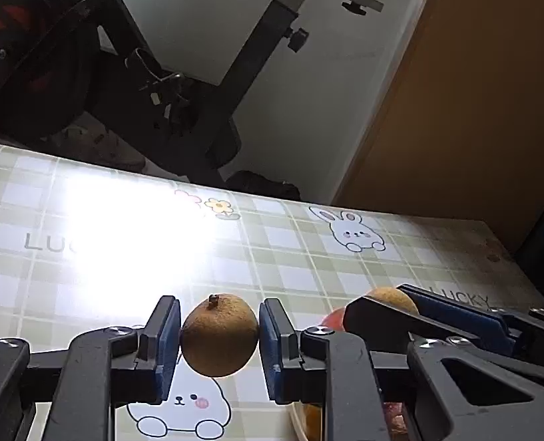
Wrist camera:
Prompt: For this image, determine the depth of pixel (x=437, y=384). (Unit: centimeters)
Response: approximately 8.2 centimeters

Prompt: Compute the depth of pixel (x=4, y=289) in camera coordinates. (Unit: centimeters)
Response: approximately 32.6 centimeters

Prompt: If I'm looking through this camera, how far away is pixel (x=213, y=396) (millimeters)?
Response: approximately 326 millimeters

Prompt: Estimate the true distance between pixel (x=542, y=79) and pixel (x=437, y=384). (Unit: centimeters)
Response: approximately 69.2 centimeters

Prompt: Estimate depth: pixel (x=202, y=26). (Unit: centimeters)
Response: approximately 130.5 centimeters

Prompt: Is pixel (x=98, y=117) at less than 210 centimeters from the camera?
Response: yes

